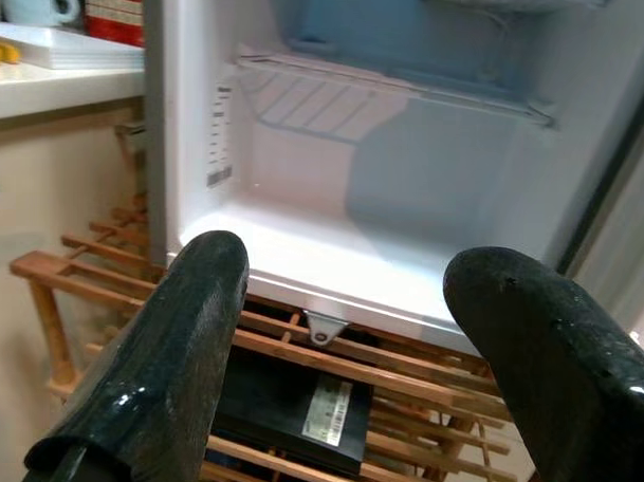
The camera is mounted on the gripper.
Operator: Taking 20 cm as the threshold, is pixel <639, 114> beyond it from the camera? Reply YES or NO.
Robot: YES
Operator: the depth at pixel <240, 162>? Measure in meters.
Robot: About 0.548 m.
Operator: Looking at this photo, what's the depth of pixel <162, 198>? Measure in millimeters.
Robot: It's 428 mm away.
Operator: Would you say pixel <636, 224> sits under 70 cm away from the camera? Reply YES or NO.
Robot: YES
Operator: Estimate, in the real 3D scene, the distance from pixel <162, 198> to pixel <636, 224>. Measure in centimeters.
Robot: About 39.6 cm.
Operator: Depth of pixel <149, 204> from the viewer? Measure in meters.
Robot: Roughly 0.435 m from the viewpoint.
